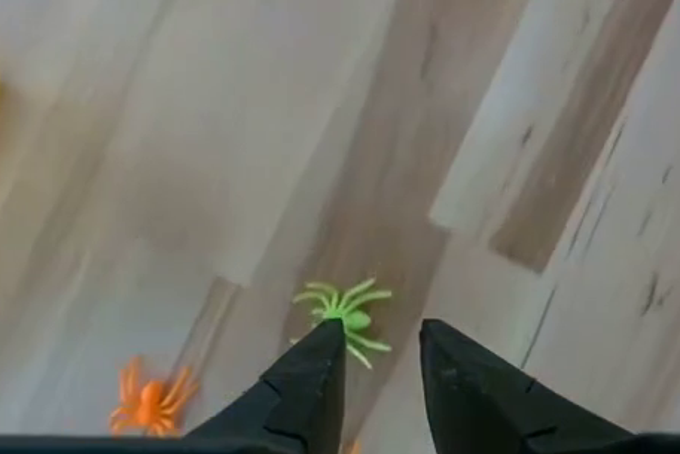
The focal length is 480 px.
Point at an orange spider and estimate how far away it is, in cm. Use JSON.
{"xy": [148, 410], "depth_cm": 16.3}
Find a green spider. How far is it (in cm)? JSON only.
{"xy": [342, 305], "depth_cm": 16.3}
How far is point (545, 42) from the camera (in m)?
0.16
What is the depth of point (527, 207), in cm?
16.3
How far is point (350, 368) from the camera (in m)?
0.16
